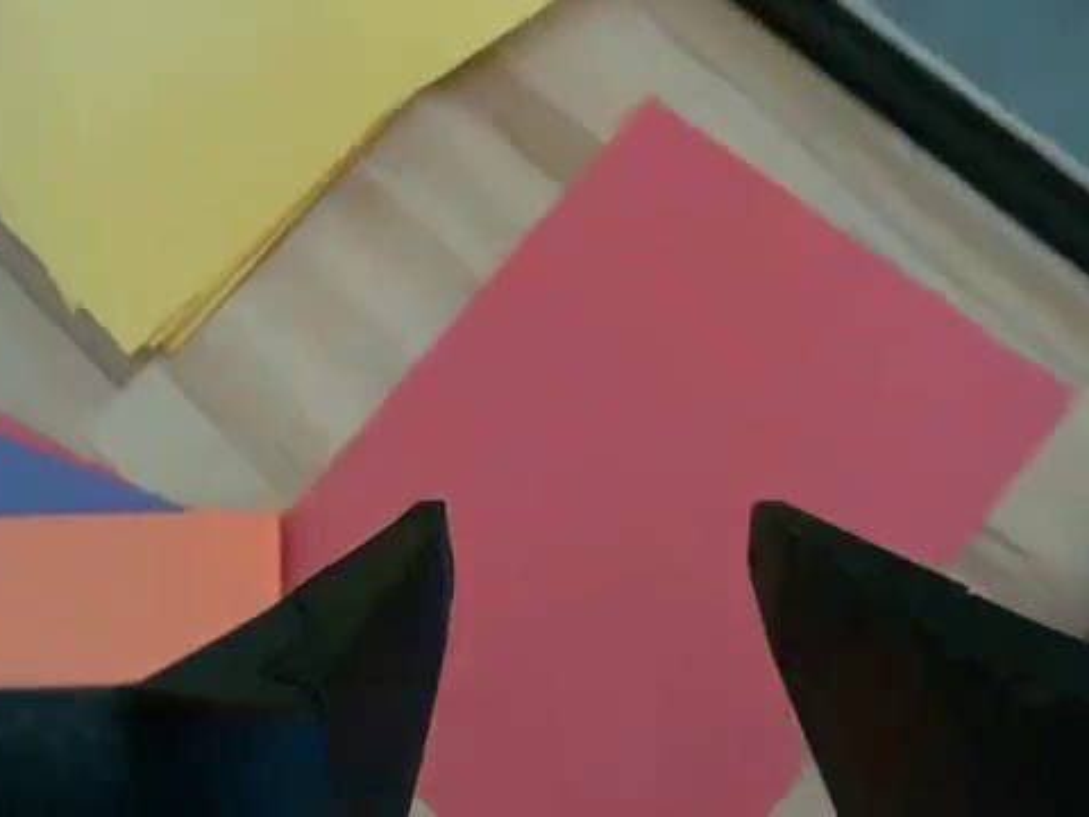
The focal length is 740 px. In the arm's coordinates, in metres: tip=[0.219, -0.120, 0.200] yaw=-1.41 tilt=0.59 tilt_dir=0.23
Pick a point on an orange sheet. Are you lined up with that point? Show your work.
Orange sheet: at (44, 600)
Going straight down, the gripper lands at: (589, 567)
Error right in the picture ≈ -0.235 m
Error up in the picture ≈ -0.016 m
Picture right, in the arm's axes = (cos(yaw), sin(yaw)) = (cos(-1.41), sin(-1.41)) = (0.160, -0.987)
Picture up, in the arm's axes = (-sin(yaw), cos(yaw)) = (0.987, 0.160)
Move = error right * picture right + error up * picture up = -0.235 * (0.160, -0.987) + (-0.016) * (0.987, 0.160) = (-0.053, 0.229) m
Target = tip + move = (0.219, -0.120) + (-0.053, 0.229) = (0.166, 0.109) m
Distance to move = sqrt((-0.053)^2 + 0.229^2) = 0.235 m
Lined up (within 0.02 m)? 0.235 >= 0.02, so no
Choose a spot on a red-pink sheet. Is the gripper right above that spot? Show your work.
Red-pink sheet: at (695, 364)
Going straight down, the gripper lands at: (589, 567)
Error right in the picture ≈ 0.047 m
Error up in the picture ≈ 0.088 m
Picture right, in the arm's axes = (cos(yaw), sin(yaw)) = (cos(-1.41), sin(-1.41)) = (0.160, -0.987)
Picture up, in the arm's axes = (-sin(yaw), cos(yaw)) = (0.987, 0.160)
Move = error right * picture right + error up * picture up = 0.047 * (0.160, -0.987) + 0.088 * (0.987, 0.160) = (0.094, -0.032) m
Target = tip + move = (0.219, -0.120) + (0.094, -0.032) = (0.313, -0.152) m
Distance to move = sqrt(0.094^2 + (-0.032)^2) = 0.099 m
Lined up (within 0.02 m)? 0.099 >= 0.02, so no
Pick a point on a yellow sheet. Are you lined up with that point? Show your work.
Yellow sheet: at (150, 123)
Going straight down, the gripper lands at: (589, 567)
Error right in the picture ≈ -0.211 m
Error up in the picture ≈ 0.207 m
Picture right, in the arm's axes = (cos(yaw), sin(yaw)) = (cos(-1.41), sin(-1.41)) = (0.160, -0.987)
Picture up, in the arm's axes = (-sin(yaw), cos(yaw)) = (0.987, 0.160)
Move = error right * picture right + error up * picture up = -0.211 * (0.160, -0.987) + 0.207 * (0.987, 0.160) = (0.171, 0.241) m
Target = tip + move = (0.219, -0.120) + (0.171, 0.241) = (0.390, 0.121) m
Distance to move = sqrt(0.171^2 + 0.241^2) = 0.296 m
Lined up (within 0.02 m)? 0.296 >= 0.02, so no
